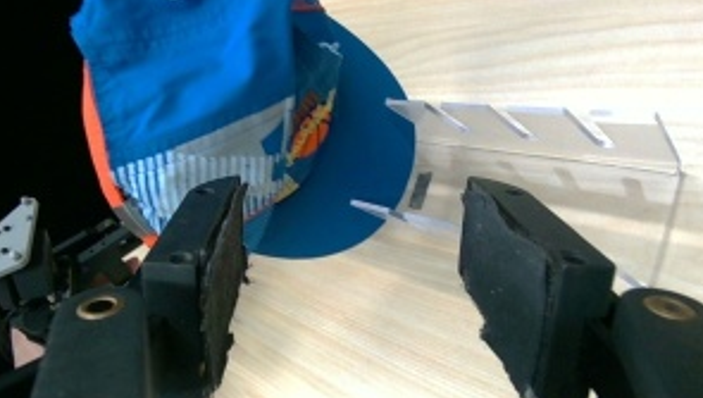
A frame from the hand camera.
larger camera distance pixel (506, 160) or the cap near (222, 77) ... pixel (506, 160)
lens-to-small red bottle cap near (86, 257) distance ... no small red bottle cap in view
